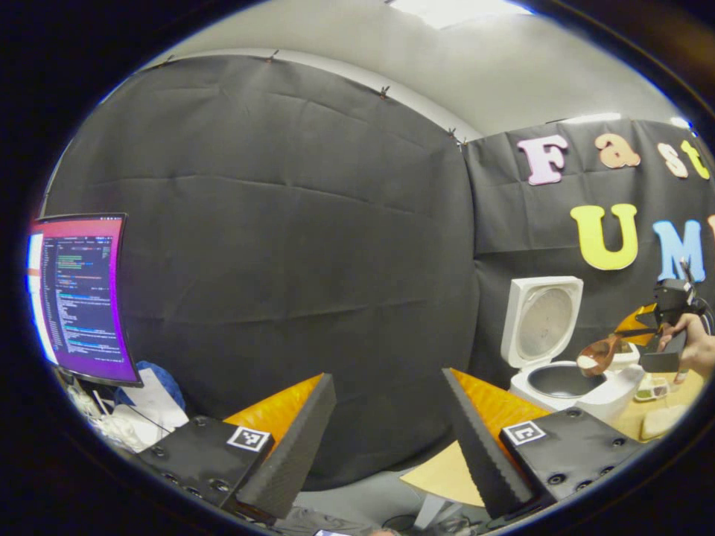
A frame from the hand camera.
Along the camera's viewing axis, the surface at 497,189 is 108cm out.
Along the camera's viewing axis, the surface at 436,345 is 100cm out.
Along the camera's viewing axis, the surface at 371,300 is 84cm out.
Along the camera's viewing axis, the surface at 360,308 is 81cm out.
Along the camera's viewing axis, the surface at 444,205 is 110cm out.
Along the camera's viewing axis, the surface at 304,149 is 69cm out.
